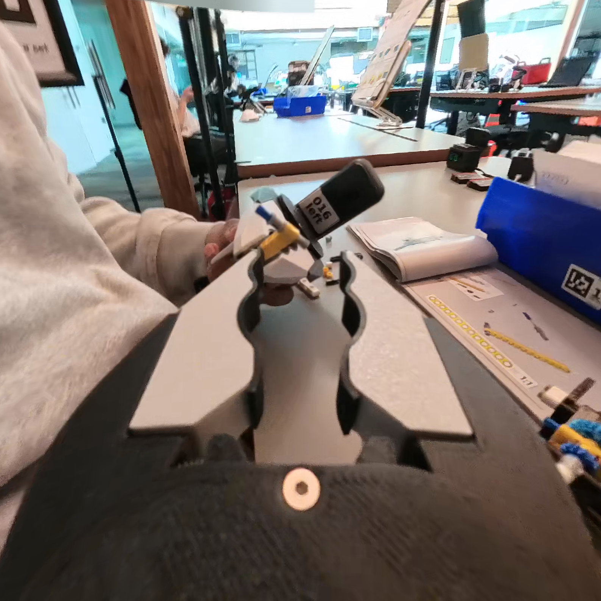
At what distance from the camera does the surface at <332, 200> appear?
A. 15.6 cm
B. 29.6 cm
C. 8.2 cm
B. 29.6 cm
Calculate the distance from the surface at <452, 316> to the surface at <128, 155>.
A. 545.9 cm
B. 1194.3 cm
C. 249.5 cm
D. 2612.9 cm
A. 545.9 cm
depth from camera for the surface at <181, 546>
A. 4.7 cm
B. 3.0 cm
A. 4.7 cm
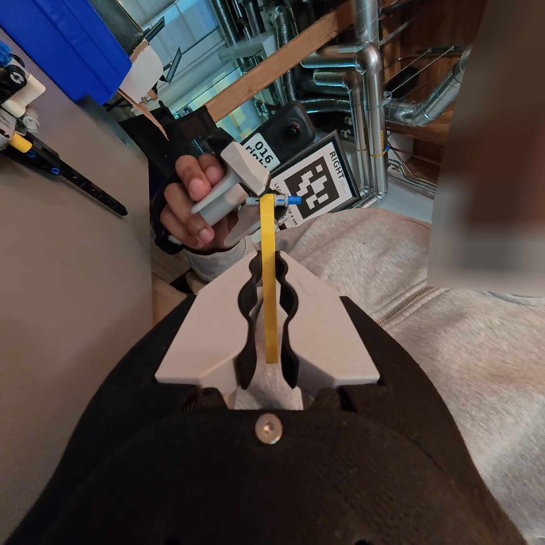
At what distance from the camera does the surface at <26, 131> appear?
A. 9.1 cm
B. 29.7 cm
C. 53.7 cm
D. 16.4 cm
D. 16.4 cm
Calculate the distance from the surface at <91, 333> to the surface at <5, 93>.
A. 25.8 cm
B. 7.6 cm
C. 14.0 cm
C. 14.0 cm
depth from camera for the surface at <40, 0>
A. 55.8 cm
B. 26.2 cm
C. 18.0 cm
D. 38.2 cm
B. 26.2 cm
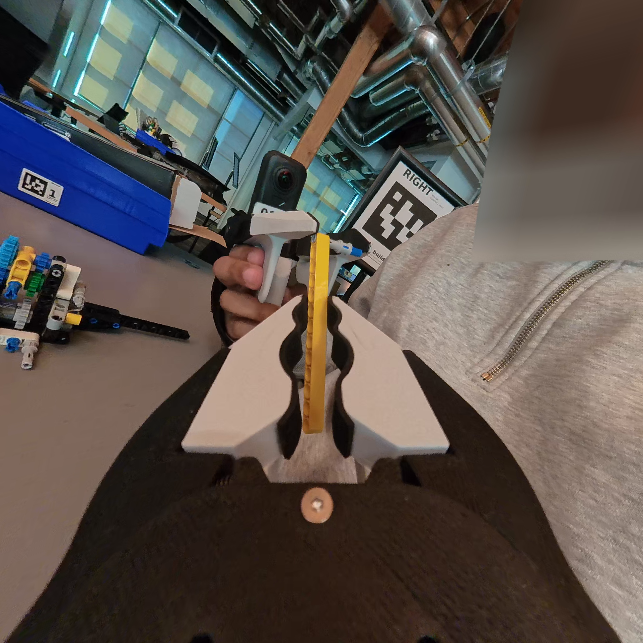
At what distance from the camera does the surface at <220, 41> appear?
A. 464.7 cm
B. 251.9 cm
A. 464.7 cm
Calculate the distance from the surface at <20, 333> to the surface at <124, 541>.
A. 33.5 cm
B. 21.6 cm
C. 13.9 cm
B. 21.6 cm
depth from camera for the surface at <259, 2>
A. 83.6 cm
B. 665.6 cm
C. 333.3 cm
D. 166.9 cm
C. 333.3 cm
